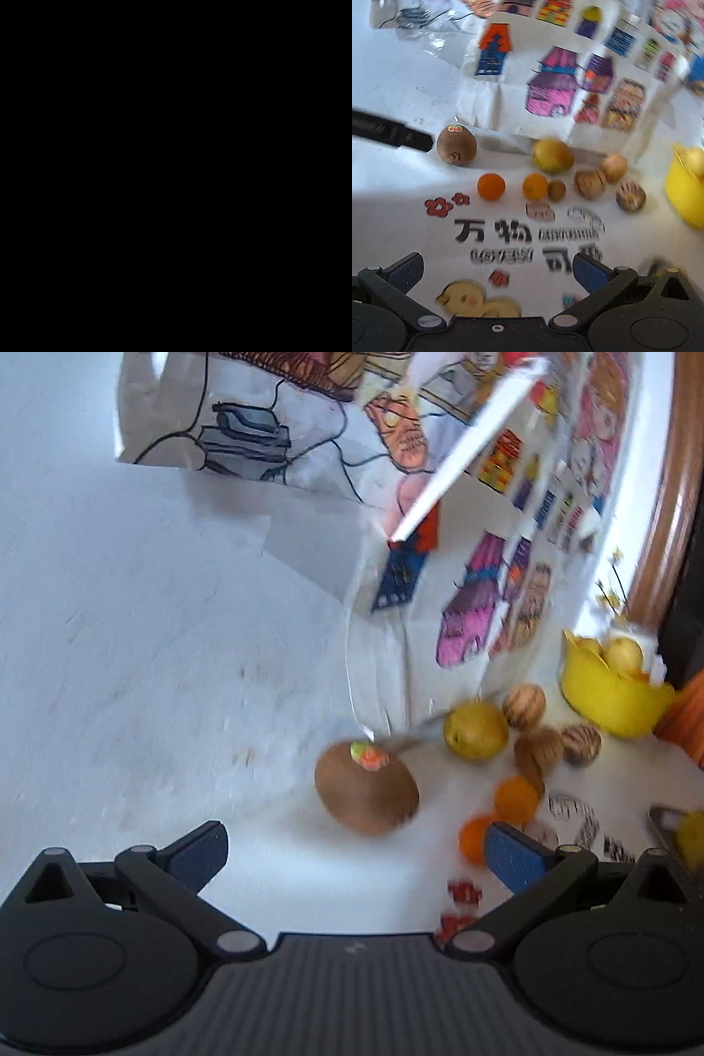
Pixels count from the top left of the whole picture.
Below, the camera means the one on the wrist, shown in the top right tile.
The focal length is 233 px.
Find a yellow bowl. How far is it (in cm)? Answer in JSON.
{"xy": [693, 196], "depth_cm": 30.6}
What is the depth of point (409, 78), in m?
0.27
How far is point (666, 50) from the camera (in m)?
0.25
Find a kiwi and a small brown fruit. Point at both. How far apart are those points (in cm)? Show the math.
Kiwi: pixel (456, 145), depth ≈ 28.9 cm
Small brown fruit: pixel (556, 190), depth ≈ 29.8 cm
Difference across the image ≈ 14.2 cm
Depth difference = 29.8 - 28.9 = 0.9 cm
Total distance = sqrt(difference across the image^2 + depth difference^2) = sqrt(14.2^2 + 0.9^2) = 14.2 cm
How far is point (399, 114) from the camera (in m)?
0.31
